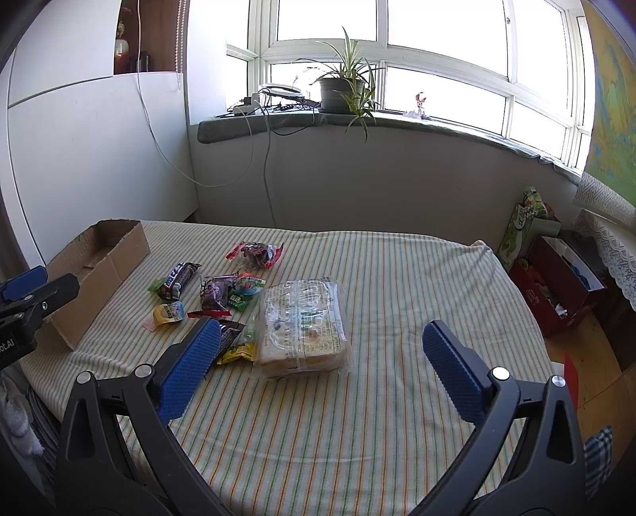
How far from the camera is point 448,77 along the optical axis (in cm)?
102.4

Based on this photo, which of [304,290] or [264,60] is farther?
[264,60]

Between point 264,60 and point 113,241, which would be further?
point 264,60

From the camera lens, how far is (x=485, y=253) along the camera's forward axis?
1.188 feet

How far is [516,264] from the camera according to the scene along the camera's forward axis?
0.672 metres

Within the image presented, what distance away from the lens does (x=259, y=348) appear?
205 millimetres

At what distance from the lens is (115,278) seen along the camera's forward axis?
282 millimetres

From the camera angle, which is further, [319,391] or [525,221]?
[525,221]

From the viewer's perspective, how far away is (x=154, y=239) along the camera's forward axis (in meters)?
0.414

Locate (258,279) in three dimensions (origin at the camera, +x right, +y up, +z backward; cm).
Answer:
(-7.8, -3.7, -31.1)

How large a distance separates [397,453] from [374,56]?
1.555 metres

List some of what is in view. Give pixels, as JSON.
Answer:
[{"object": "clear-wrapped pack", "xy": [304, 330]}]

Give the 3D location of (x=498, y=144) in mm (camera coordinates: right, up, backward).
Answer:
(582, 344, -579)

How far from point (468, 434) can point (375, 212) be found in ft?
2.238

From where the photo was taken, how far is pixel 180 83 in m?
0.567

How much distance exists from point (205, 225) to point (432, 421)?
48.4 centimetres

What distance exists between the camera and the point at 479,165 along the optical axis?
631mm

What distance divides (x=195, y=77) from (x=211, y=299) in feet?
2.676
